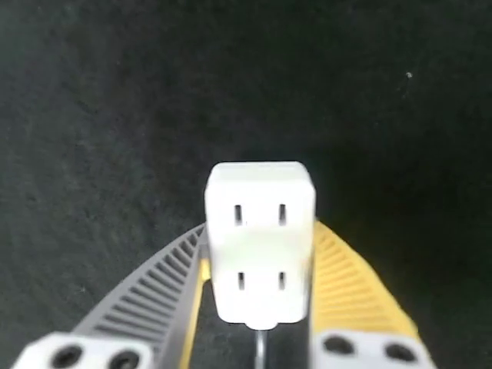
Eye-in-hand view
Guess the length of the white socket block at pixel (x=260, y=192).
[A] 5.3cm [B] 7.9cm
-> [A] 5.3cm
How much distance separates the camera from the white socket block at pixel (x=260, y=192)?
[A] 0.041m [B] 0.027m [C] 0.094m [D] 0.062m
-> [C] 0.094m
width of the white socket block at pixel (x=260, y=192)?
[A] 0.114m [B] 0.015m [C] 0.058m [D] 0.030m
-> [D] 0.030m
